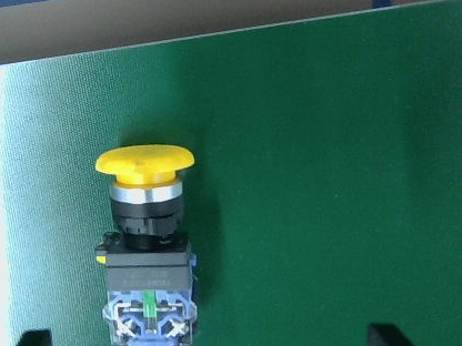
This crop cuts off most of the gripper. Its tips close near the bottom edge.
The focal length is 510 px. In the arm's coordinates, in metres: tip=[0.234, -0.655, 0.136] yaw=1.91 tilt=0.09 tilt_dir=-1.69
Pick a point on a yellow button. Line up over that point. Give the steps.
Yellow button: at (144, 241)
Where the gripper would land: (208, 276)
Error right in the image: about -0.025 m
Error up in the image: about 0.022 m
Image right, in the arm's axes = (cos(yaw), sin(yaw)) = (cos(1.91), sin(1.91)) = (-0.333, 0.943)
Image up, in the arm's axes = (-sin(yaw), cos(yaw)) = (-0.943, -0.333)
Move = error right * image right + error up * image up = -0.025 * (-0.333, 0.943) + 0.022 * (-0.943, -0.333) = (-0.012, -0.031) m
New position = tip + move = (0.234, -0.655) + (-0.012, -0.031) = (0.222, -0.686) m
Length of the move = sqrt((-0.012)^2 + (-0.031)^2) = 0.033 m
Already lined up (within 0.02 m)? 0.033 >= 0.02, so no
